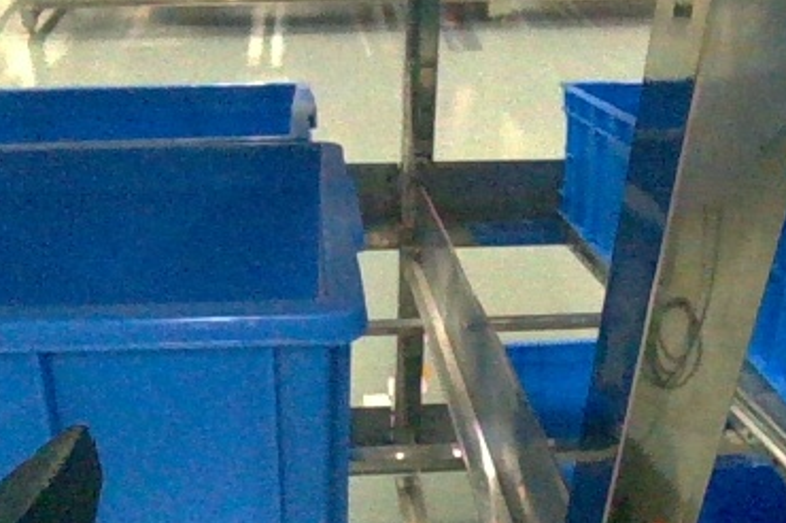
To line the gripper up with the blue box at [196, 379], it needs to move 90 millimetres left.
